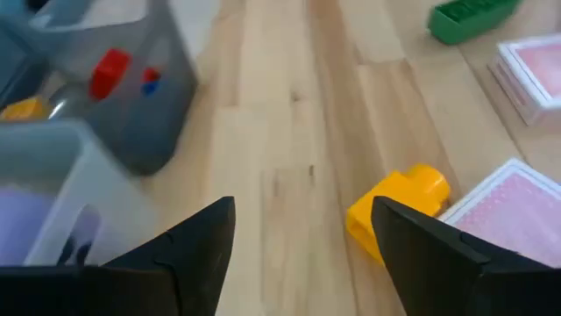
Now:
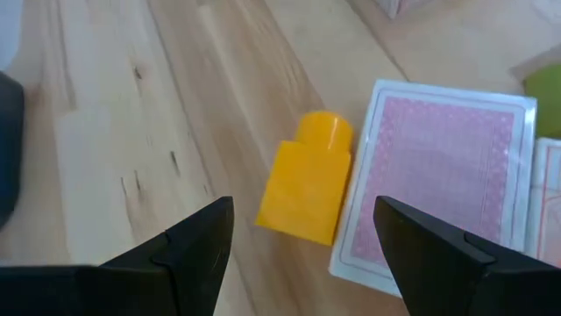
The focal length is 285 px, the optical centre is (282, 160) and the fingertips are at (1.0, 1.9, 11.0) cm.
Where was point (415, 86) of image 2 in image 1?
[541, 176]
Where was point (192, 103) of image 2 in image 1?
[336, 134]
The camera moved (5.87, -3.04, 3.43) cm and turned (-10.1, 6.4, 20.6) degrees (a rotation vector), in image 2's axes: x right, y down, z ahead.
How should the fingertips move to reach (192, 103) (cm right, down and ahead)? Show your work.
Same point in image 1: (336, 134)
Lens distortion: small
Corrected for the turn = (336, 134) rotated by (10.1, -6.4, -20.6) degrees = (284, 71)
Disparity in x = 284 − 192 = 92 px
Pixels from centre = 284 − 282 = 2 px
Depth = (focal length × move right − pixels from centre × move ahead) ÷ disparity = (285 × 5.87 − 2 × 3.43) ÷ 92 = (1672.95 − 6.86) ÷ 92 = 1666.09 ÷ 92 = 18.1 cm
Right of the camera = (x − centre x) × depth ÷ focal length = (192 − 282) × 18.1 ÷ 285 = -5.7 cm
Down from the camera = (y − centre y) × depth ÷ focal length = (103 − 160) × 18.1 ÷ 285 = -3.6 cm
From the fingertips = (right, down, depth) − fingertips = (-5.7, -3.6, 18.1) − (1.0, 1.9, 11.0) = (-6.7, -5.5, 7.1) cm
Between the fingers? no
